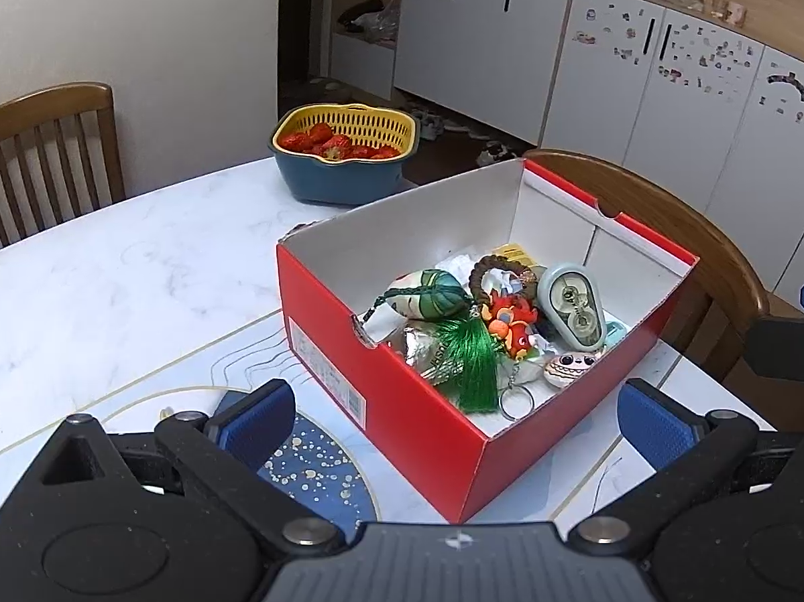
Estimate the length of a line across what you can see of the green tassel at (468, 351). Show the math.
Actual size: about 7.6 cm
Endpoints: (464, 316), (477, 412)
Apparent size = sqrt((477 - 464)^2 + (412 - 316)^2) = 97 px
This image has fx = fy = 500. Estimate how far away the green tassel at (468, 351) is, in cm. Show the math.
Depth = focal length * actual size / apparent size = 500 * 7.6 / 97 = 39.2 cm
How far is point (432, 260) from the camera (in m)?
0.49
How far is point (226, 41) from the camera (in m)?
1.17
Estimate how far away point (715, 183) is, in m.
1.79
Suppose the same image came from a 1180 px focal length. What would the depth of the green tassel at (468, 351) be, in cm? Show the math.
Depth = focal length * actual size / apparent size = 1180 * 7.6 / 97 = 92.5 cm
